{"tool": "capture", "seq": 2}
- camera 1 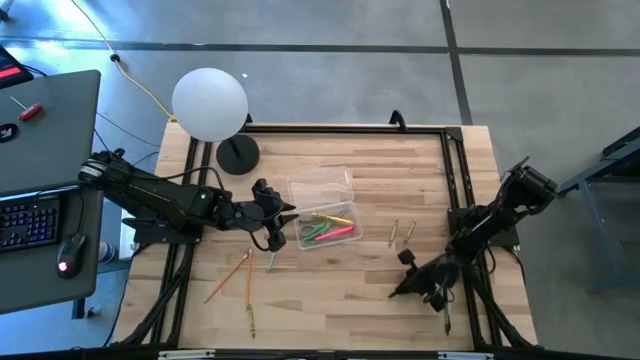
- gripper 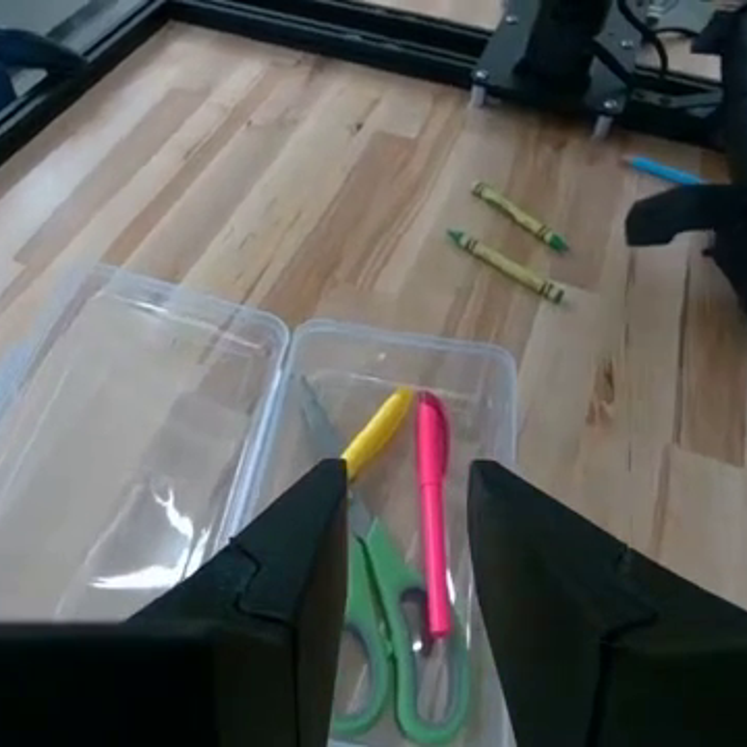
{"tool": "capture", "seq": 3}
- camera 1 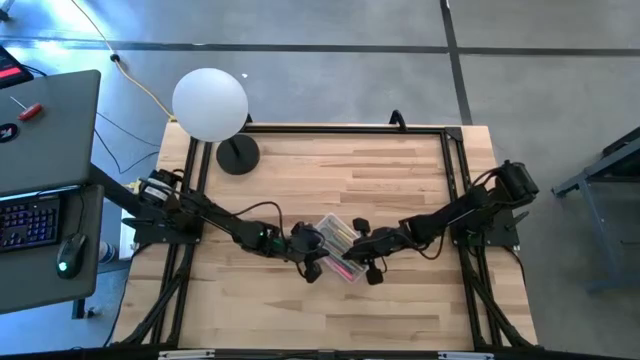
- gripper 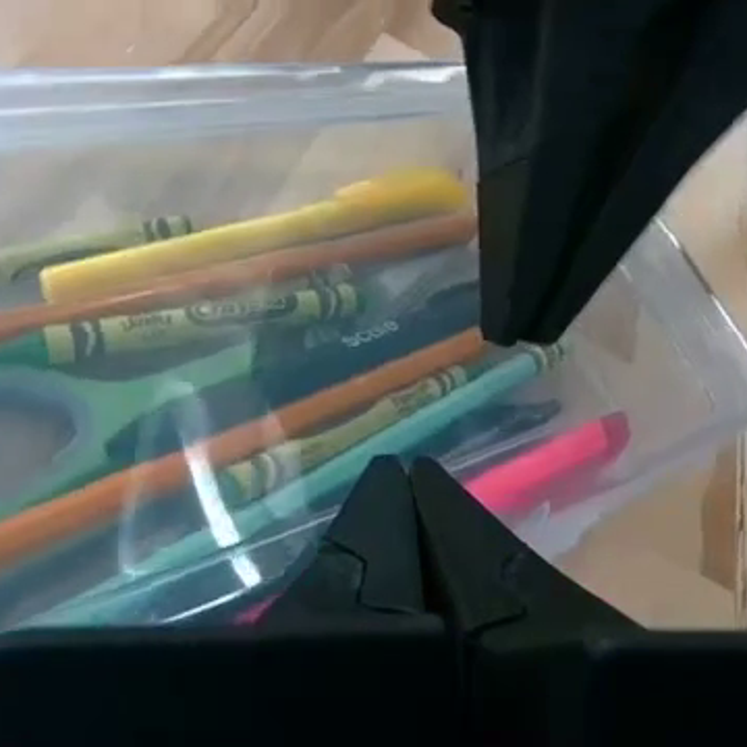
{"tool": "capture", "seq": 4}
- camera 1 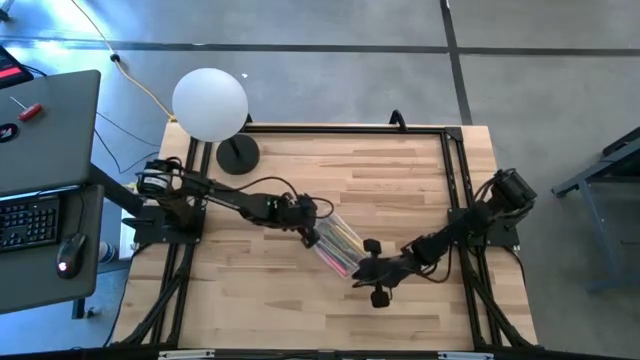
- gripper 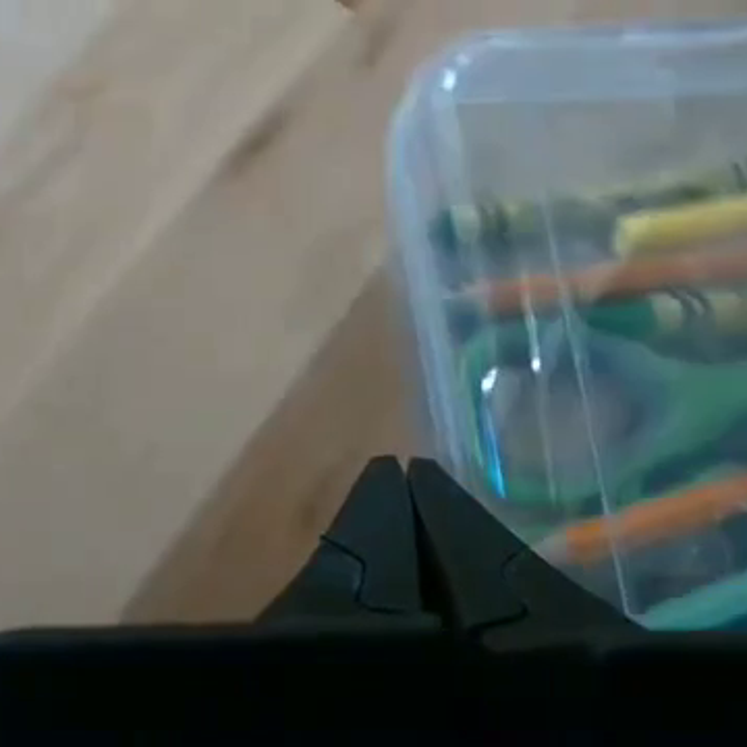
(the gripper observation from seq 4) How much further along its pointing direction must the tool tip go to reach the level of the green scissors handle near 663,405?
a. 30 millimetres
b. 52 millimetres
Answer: b.
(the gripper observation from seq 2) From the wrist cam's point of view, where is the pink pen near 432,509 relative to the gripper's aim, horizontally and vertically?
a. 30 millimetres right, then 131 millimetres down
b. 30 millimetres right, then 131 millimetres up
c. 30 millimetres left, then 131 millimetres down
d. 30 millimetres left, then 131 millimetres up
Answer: a.
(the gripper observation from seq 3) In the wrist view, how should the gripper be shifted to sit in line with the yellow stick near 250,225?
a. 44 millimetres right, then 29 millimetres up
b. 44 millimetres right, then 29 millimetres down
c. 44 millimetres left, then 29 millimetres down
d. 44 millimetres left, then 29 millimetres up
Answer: d.
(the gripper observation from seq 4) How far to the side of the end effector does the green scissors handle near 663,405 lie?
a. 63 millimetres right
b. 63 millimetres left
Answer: a.
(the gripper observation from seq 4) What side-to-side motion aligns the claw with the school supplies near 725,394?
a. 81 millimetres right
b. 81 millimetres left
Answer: a.
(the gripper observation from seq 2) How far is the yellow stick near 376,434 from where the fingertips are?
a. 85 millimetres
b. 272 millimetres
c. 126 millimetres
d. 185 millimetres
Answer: b.
